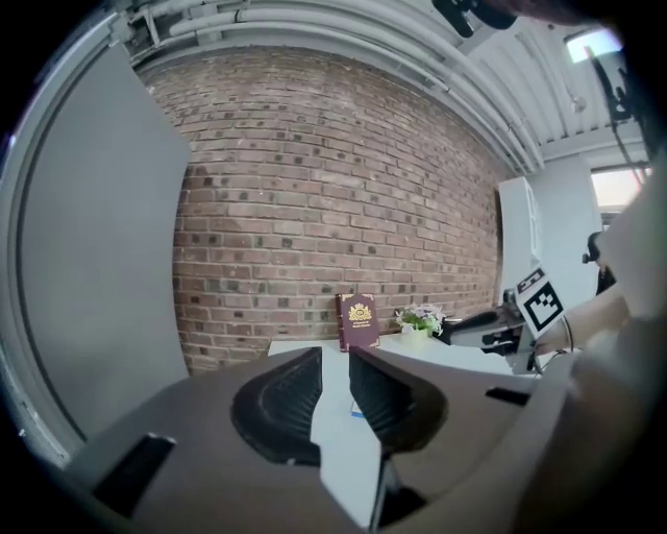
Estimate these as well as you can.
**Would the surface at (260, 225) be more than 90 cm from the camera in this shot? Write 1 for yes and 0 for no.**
0

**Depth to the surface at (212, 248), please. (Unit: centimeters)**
51 cm.

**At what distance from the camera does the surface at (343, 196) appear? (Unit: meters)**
0.63 m.

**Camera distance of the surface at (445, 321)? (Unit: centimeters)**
63 cm.

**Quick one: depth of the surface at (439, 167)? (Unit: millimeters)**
774 mm.

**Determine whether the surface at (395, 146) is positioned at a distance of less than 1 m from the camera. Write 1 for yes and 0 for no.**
1

